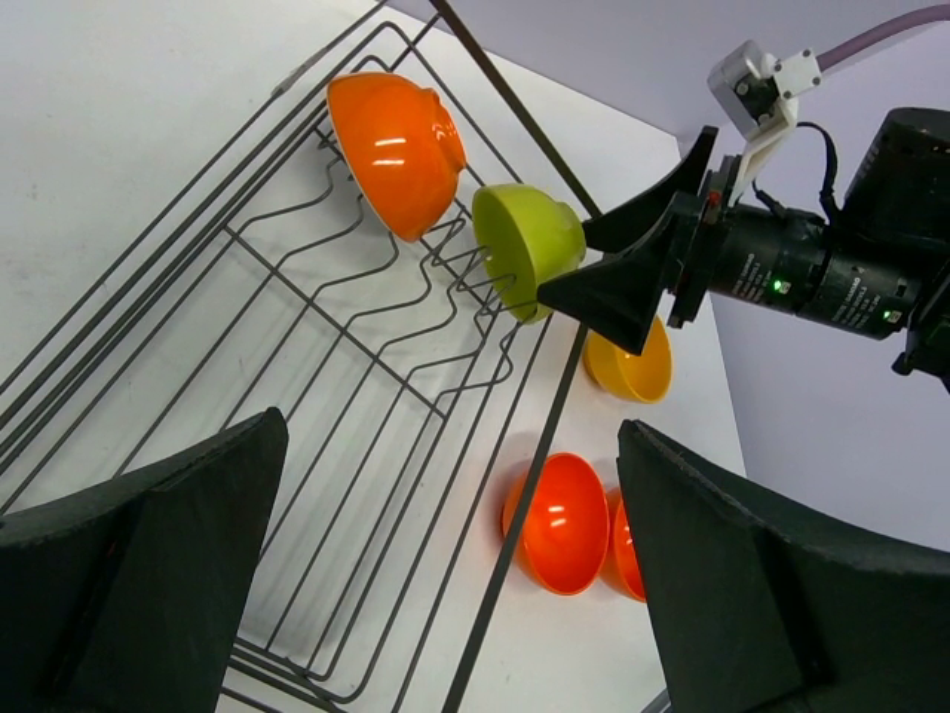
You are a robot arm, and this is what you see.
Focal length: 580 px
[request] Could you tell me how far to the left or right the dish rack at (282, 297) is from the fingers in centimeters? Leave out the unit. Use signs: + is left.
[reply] 12.6
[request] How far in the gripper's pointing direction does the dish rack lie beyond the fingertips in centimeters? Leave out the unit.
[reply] 20.0
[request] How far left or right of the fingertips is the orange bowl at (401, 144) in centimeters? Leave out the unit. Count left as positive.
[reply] 4.0
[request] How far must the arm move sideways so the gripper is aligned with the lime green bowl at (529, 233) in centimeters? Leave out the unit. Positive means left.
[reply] -4.2
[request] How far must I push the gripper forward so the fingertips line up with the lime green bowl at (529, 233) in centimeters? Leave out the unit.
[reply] 24.3
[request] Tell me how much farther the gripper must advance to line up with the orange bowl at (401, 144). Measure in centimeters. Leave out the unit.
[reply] 23.8
